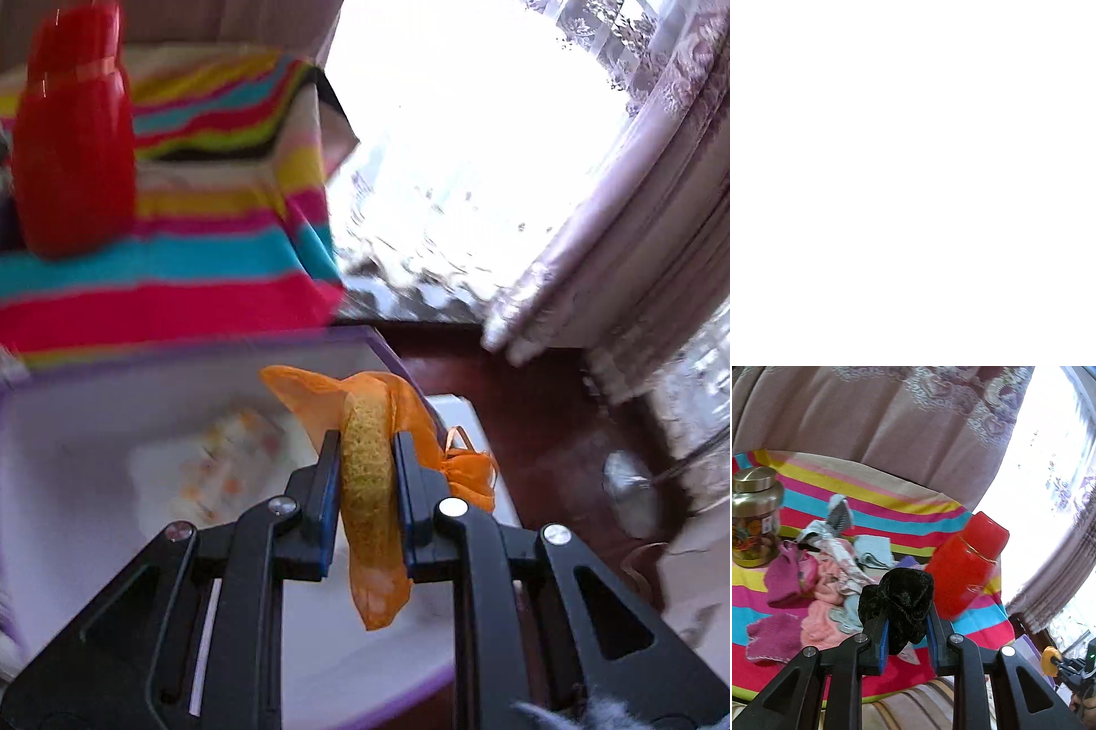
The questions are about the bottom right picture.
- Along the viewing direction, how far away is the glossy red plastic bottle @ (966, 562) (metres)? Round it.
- The glossy red plastic bottle @ (966, 562) sits about 0.29 metres away.
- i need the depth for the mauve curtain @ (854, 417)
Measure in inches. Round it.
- Looks like 16 inches.
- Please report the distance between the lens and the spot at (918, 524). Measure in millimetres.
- Somewhere near 662 millimetres.
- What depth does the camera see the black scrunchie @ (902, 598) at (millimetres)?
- Depth: 102 millimetres.
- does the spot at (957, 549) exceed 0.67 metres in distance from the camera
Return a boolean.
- false
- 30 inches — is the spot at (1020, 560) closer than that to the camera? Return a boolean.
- false
